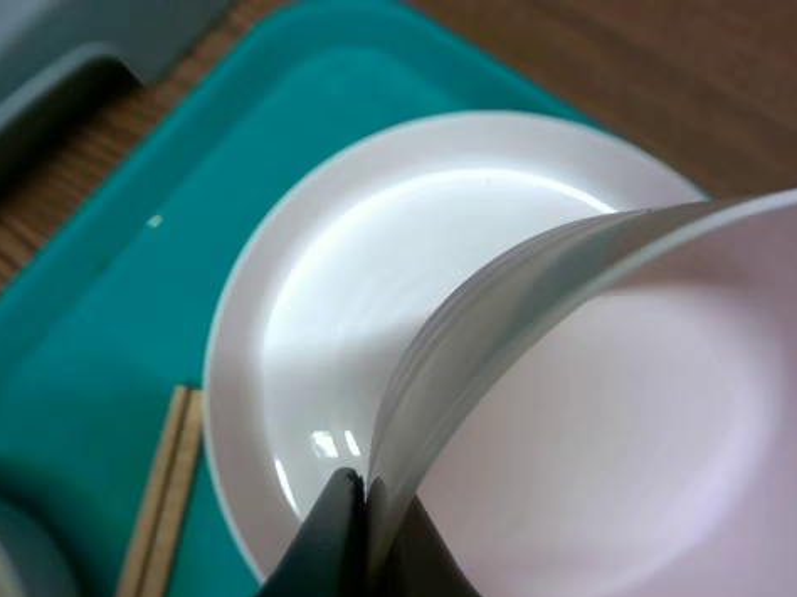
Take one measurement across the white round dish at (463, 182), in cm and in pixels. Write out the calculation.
Physical size ≈ 16.6 cm
Opposite edges: (206, 445), (576, 124)
Apparent size = sqrt((576 - 206)^2 + (445 - 124)^2) = 490 px
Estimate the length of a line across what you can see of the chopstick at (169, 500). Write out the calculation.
Physical size ≈ 1.4 cm
Opposite edges: (145, 494), (186, 504)
Apparent size = sqrt((186 - 145)^2 + (504 - 494)^2) = 42 px
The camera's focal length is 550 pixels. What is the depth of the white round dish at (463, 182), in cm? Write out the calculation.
Distance from the camera = focal length * physical size / apparent size = 550 * 16.6 / 490 = 18.6 cm
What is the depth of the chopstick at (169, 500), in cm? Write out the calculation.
Distance from the camera = focal length * physical size / apparent size = 550 * 1.4 / 42 = 18.3 cm
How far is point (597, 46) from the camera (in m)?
0.224
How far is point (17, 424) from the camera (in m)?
0.194
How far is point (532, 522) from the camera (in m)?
0.122
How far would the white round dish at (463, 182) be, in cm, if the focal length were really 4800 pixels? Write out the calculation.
Distance from the camera = focal length * physical size / apparent size = 4800 * 16.6 / 490 = 162.6 cm
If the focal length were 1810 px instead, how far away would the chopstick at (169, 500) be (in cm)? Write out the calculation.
Distance from the camera = focal length * physical size / apparent size = 1810 * 1.4 / 42 = 60.3 cm
